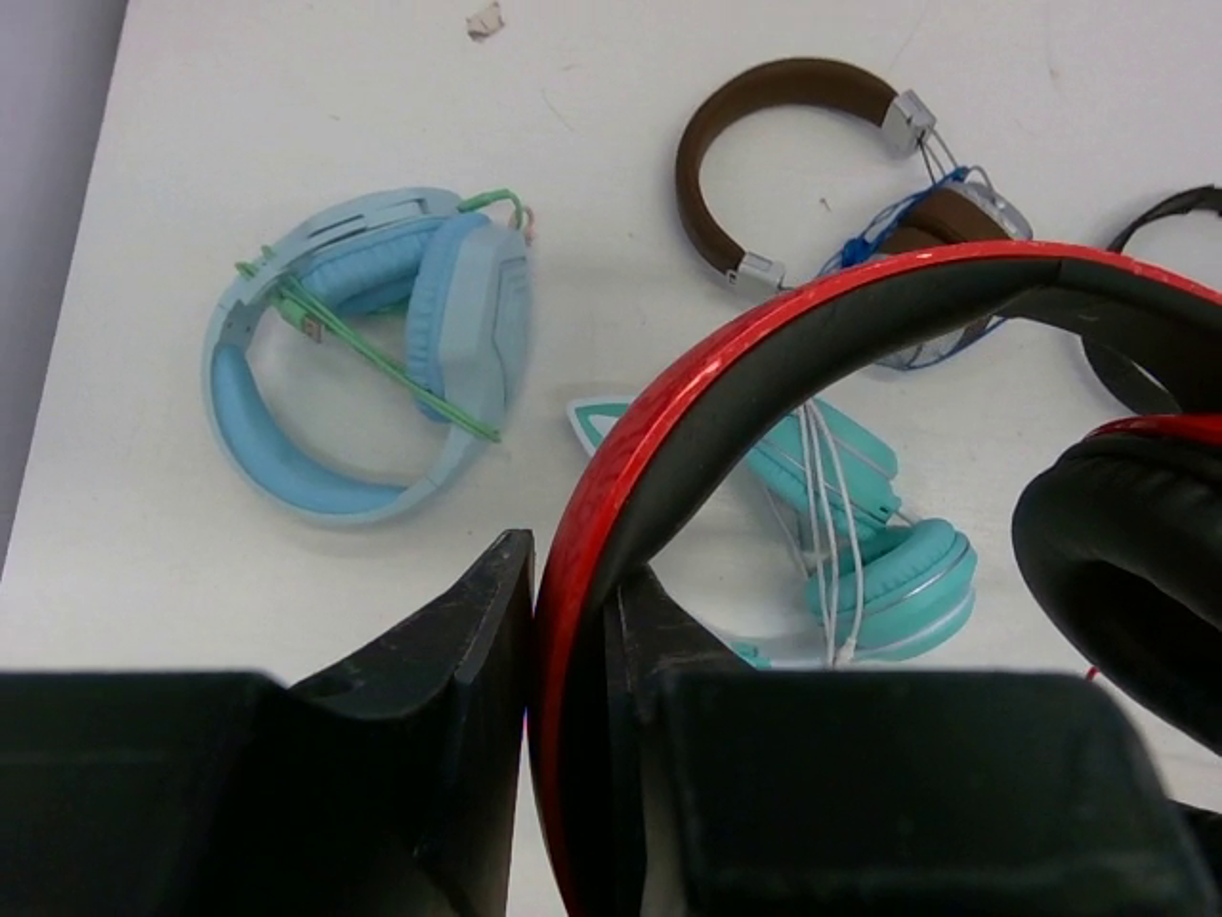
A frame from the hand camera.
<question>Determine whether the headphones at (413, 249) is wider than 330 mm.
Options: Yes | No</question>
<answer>No</answer>
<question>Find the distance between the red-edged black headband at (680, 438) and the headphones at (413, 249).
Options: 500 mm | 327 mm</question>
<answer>327 mm</answer>
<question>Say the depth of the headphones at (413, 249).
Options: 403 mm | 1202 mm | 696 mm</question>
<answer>403 mm</answer>
